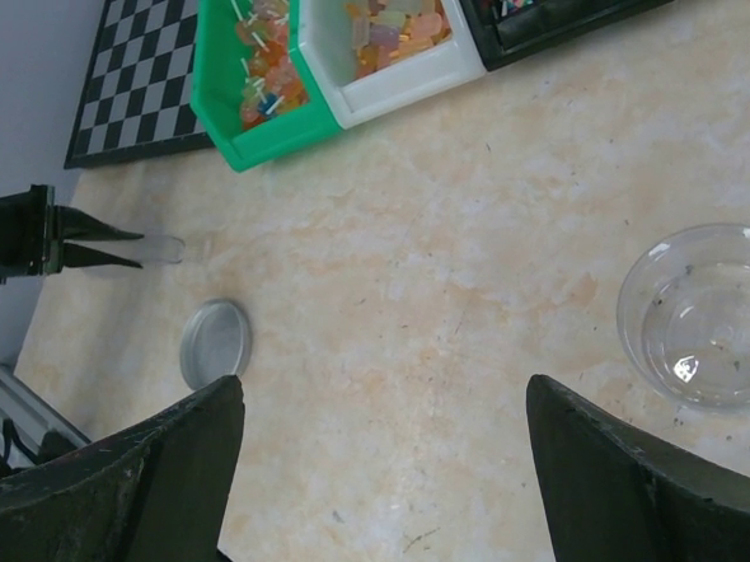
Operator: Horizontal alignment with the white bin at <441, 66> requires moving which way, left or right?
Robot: Right.
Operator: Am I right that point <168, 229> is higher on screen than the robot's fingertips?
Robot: Yes.
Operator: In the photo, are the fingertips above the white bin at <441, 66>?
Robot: No.
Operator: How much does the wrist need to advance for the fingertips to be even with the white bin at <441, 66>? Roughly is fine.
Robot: Estimated 29 centimeters.
